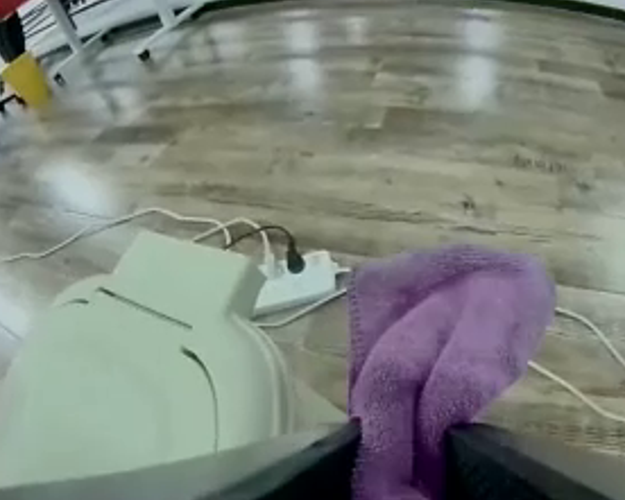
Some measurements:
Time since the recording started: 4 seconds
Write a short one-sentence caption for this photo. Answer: A gripper holds a purple cloth above a wood-look floor, beside a pale rounded object and a white power strip.
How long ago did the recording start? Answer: The recording started 4 seconds ago.
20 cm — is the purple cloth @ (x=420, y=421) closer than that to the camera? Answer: yes
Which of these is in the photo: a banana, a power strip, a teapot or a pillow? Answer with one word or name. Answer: Power strip
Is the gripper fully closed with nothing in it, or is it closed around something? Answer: Closed around something
